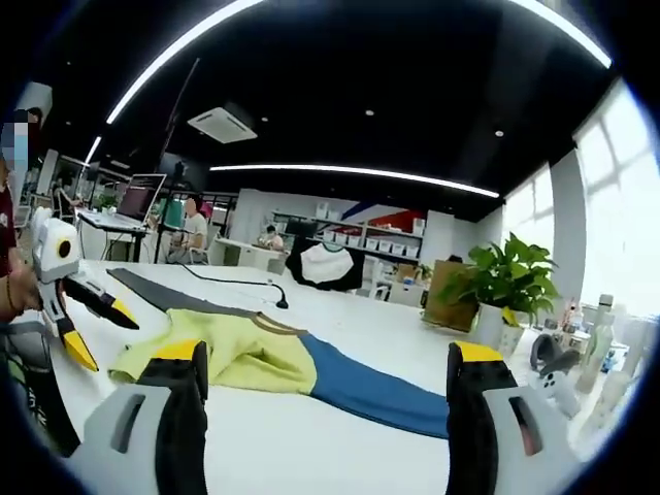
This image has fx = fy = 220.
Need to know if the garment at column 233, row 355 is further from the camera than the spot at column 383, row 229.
No
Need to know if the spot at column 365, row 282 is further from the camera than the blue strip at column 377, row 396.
Yes
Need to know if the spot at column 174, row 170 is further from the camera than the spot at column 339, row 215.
No
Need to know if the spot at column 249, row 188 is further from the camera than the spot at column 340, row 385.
Yes
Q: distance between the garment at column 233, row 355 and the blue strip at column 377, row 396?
0.21 m
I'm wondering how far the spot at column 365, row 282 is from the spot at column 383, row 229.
2.97 m
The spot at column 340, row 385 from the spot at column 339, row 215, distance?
5.52 m
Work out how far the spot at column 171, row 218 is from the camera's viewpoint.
1.66 m
